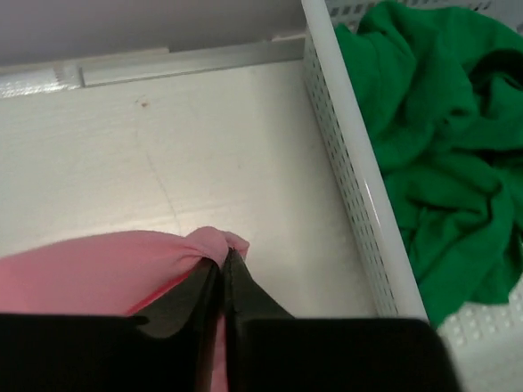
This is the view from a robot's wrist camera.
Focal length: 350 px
- Should the TCP slide left or right to align with the white basket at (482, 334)?
- right
- Which way is the pink cloth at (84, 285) from the fingertips, left or right, and how far?
- left: 7.5 centimetres
- fingertips to the white basket, forward component along the tool axis only?
- roughly 2.7 centimetres
